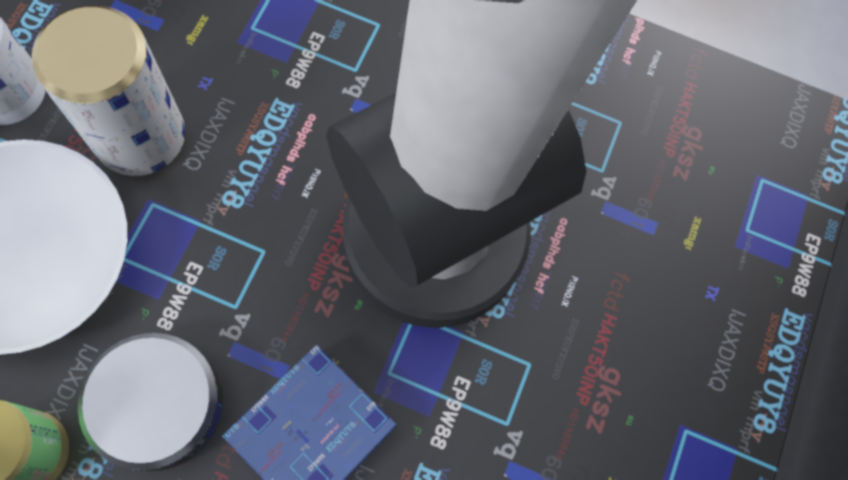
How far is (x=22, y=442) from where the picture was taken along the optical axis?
18.25 inches

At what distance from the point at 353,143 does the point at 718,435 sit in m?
0.34

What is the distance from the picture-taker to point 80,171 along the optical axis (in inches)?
22.38

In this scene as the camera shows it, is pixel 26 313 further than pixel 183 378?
Yes

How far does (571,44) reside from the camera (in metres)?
0.25

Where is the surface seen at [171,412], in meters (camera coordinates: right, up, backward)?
(-0.157, -0.107, -0.512)

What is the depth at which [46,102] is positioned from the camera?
1.991 ft

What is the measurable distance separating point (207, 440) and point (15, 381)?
0.14 meters

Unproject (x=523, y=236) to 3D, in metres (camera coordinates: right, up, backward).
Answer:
(0.068, 0.002, -0.564)

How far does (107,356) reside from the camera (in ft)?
1.71

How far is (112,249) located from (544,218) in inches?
12.01

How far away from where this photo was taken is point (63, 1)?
2.077 ft

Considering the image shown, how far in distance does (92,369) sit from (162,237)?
0.11 metres

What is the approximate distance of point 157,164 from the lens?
1.915 ft

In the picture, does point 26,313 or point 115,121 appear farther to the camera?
point 26,313

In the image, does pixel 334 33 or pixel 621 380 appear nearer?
pixel 621 380

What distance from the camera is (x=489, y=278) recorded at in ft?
1.81
